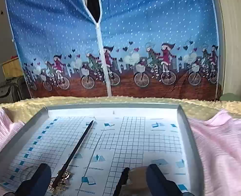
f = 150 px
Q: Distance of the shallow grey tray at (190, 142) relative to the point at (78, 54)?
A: 0.898 metres.
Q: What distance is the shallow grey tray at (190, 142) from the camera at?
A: 0.221 metres.
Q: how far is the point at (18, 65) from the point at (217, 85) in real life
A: 1.754 metres.
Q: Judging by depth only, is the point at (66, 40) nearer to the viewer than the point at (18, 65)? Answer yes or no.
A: Yes.
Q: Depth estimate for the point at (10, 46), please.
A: 1.990 metres.
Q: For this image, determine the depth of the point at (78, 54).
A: 0.946 metres.
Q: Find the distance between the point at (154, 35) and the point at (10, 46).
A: 2.413 metres.
